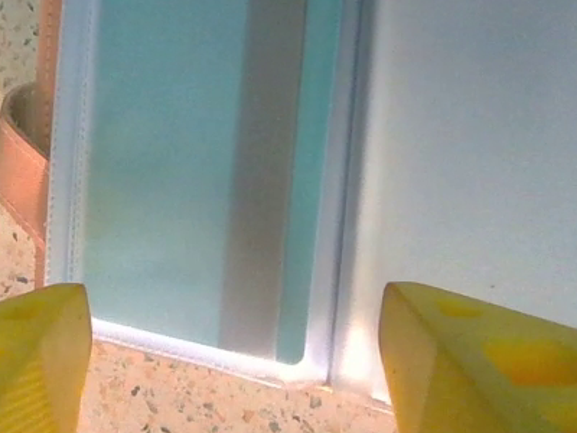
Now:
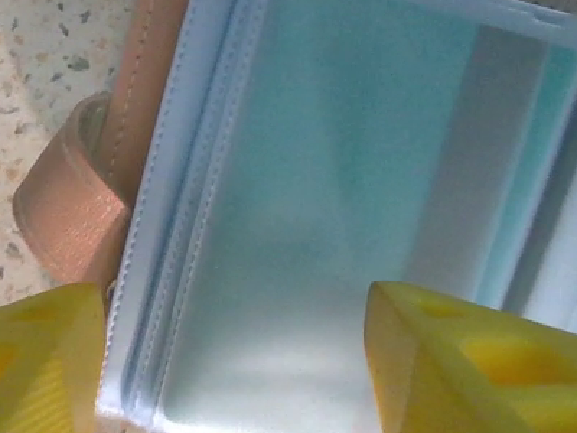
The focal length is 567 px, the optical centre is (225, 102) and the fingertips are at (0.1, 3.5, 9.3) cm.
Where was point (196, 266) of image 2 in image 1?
[86, 185]
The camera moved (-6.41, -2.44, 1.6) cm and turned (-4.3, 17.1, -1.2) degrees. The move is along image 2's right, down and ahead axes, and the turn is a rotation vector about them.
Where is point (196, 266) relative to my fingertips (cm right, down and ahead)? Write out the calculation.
Same point in image 1: (86, 185)
Lens distortion: small
Corrected for the turn = (86, 185) rotated by (4.3, -17.1, 1.2) degrees = (-113, 144)
Disparity in x = -113 − 196 = -309 px
Pixels from centre = -113 − 225 = -338 px
Depth = (focal length × move right − pixels from centre × move ahead) / disparity = (567 × (-6.41) − (-338) × 1.6) / (-309) = (-3634.47 − (-540.8)) / (-309) = -3093.67 / (-309) = 10.0 cm
Right of the camera = (x − centre x) × depth / focal length = (196 − 225) × 10.0 / 567 = -0.5 cm
Down from the camera = (y − centre y) × depth / focal length = (266 − 102) × 10.0 / 567 = 2.9 cm
Offset = (right, down, depth) − fingertips = (-0.5, 2.9, 10.0) − (0.1, 3.5, 9.3) = (-0.6, -0.6, 0.7) cm
Is that point where the fingertips would close? maybe
